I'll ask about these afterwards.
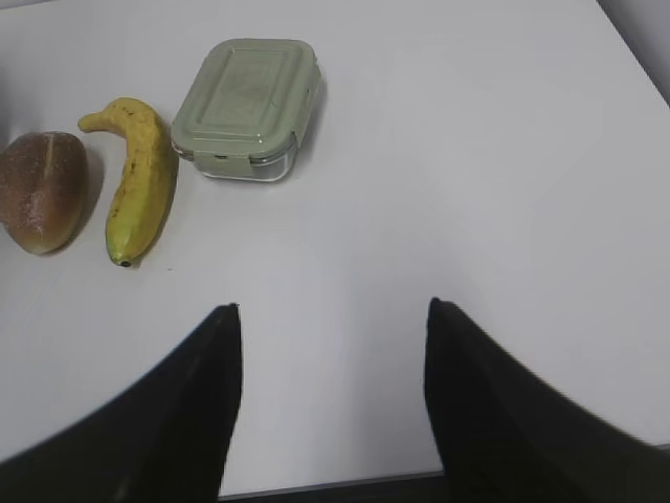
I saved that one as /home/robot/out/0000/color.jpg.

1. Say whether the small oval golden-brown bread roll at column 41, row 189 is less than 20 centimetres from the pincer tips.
no
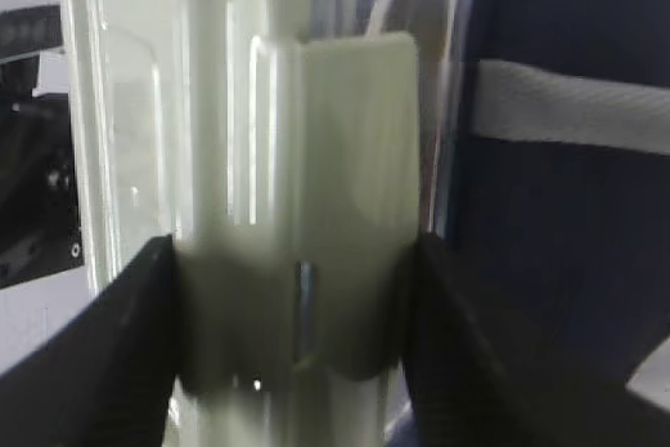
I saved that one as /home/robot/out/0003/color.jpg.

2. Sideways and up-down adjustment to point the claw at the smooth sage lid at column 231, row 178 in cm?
1 centimetre to the left; 3 centimetres up
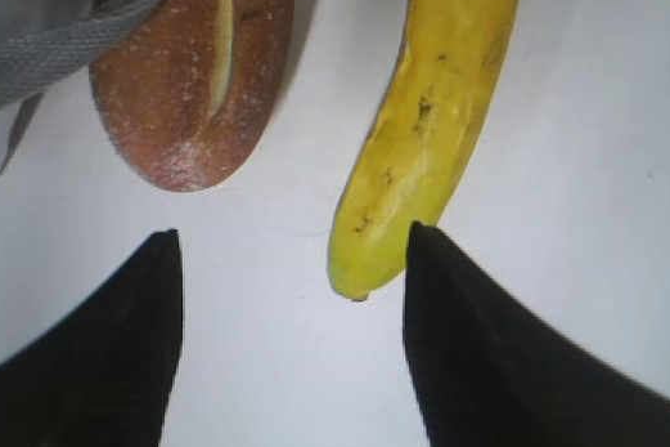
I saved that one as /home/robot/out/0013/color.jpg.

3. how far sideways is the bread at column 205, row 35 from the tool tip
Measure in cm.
3 centimetres to the left
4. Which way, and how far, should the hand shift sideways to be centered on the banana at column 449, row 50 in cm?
6 centimetres to the right
